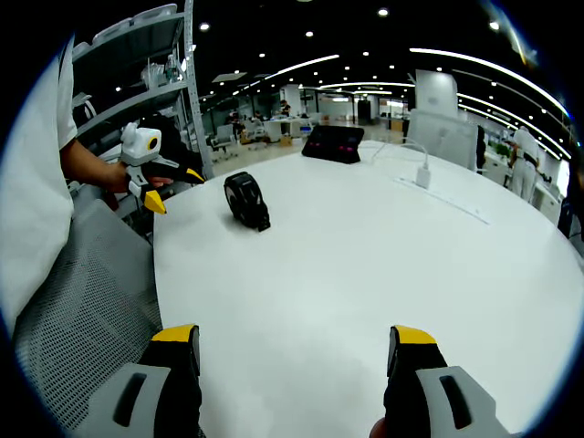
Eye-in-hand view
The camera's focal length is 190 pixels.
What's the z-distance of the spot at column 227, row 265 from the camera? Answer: 25.4 centimeters
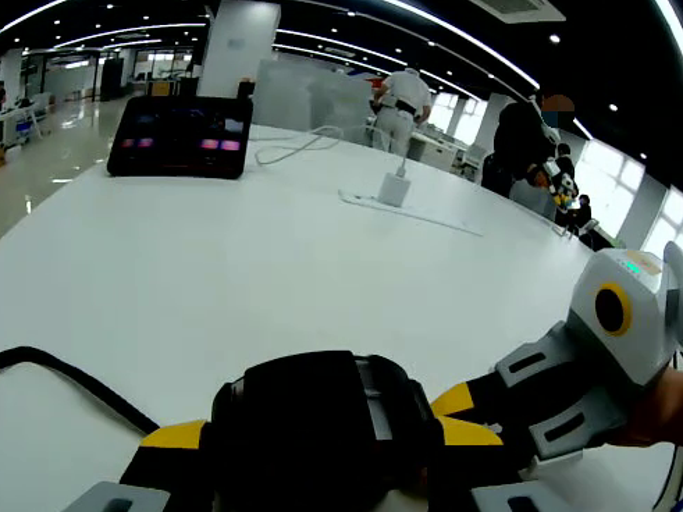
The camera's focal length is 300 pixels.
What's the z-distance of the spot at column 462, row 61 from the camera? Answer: 446.6 centimeters
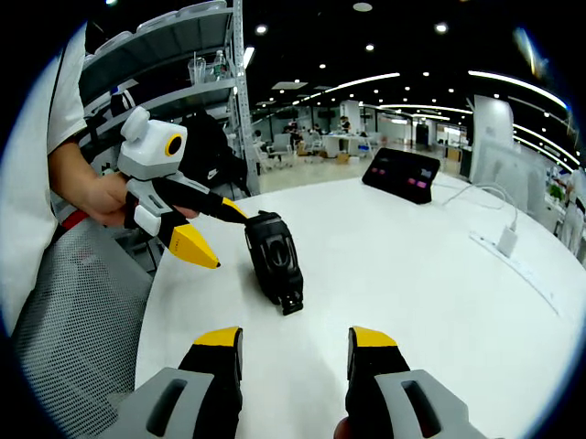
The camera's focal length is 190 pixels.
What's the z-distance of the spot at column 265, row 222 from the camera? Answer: 21.5 centimeters
